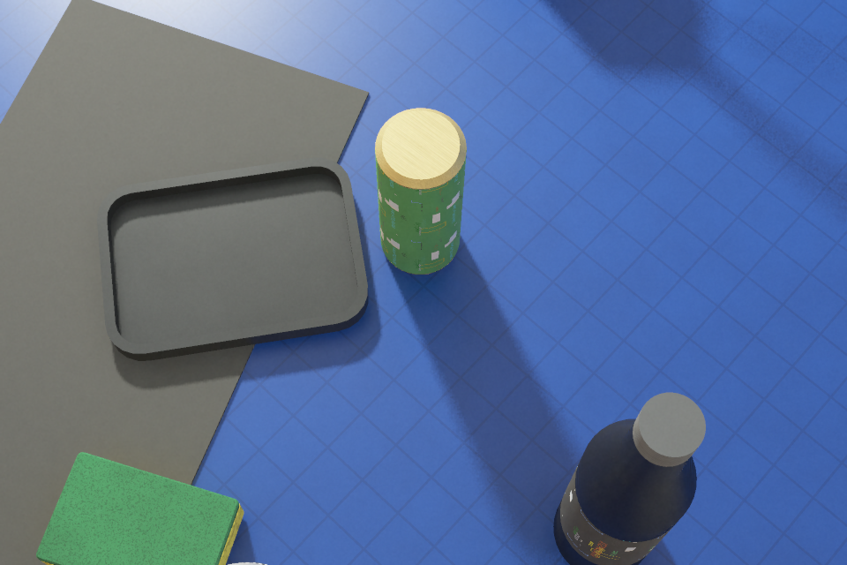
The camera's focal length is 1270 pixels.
Question: What is the direct line distance between the can @ x=420, y=189 and the sponge @ x=137, y=519?
[A] 148 millimeters [B] 257 millimeters [C] 49 millimeters [D] 85 millimeters
Answer: [B] 257 millimeters

Question: Please tell me the depth of the can @ x=420, y=189 as seen from the camera.
[A] 725 millimeters [B] 122 millimeters [C] 221 millimeters [D] 401 millimeters
Answer: [A] 725 millimeters

Question: The sponge @ x=137, y=519 is how far from the camera?
[A] 379 millimeters [B] 1489 millimeters [C] 2950 millimeters [D] 752 millimeters
Answer: [D] 752 millimeters

Question: What distance is the bottle @ x=631, y=485 from the camera at?
[A] 615 millimeters [B] 1259 millimeters
Answer: [A] 615 millimeters

